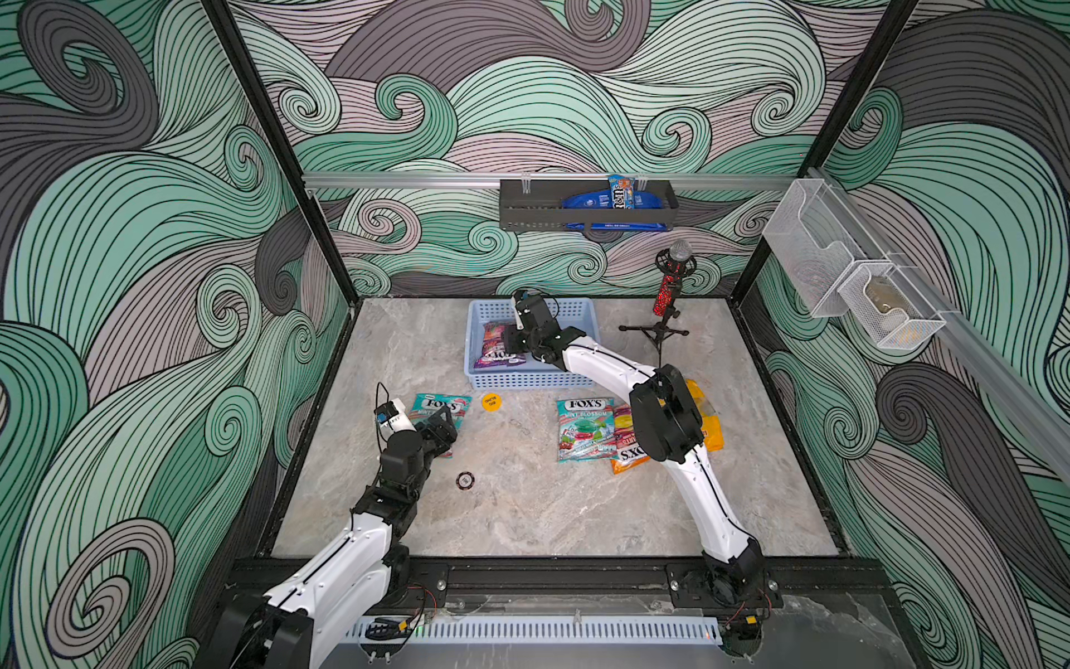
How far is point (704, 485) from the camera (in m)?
0.632
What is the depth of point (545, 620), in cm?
71.7
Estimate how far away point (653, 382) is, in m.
0.635
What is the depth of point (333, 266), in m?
1.151
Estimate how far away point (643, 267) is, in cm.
120.5
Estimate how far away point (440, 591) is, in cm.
74.0
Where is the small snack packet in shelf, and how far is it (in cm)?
(622, 187), 92.8 cm
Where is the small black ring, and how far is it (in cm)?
(465, 480), 87.5 cm
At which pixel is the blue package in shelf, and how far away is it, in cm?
(596, 199), 94.4 cm
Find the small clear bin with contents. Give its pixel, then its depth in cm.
(879, 296), 68.9 cm
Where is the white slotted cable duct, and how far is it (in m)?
(361, 631), 0.707 m
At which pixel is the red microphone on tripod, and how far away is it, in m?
(674, 263), 0.977 m
